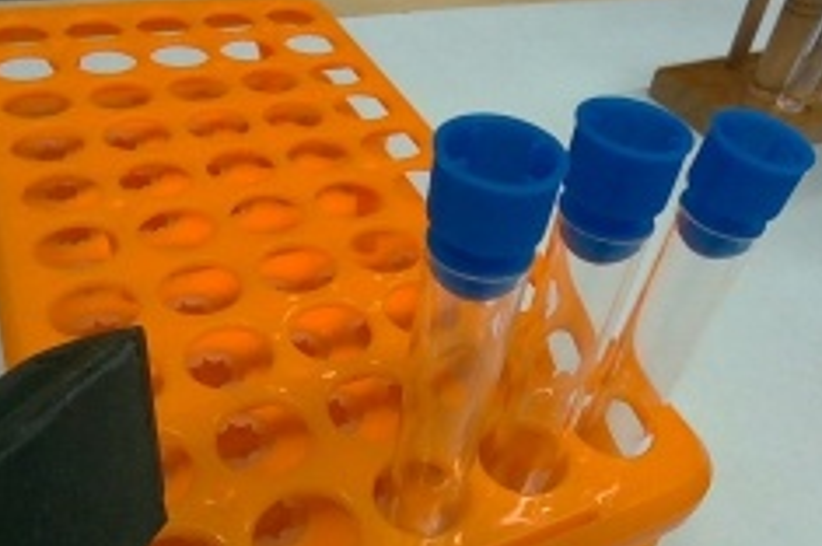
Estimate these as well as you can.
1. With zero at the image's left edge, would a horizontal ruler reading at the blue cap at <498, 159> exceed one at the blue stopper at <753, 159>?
no
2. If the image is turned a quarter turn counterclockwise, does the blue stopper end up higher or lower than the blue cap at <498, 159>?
higher
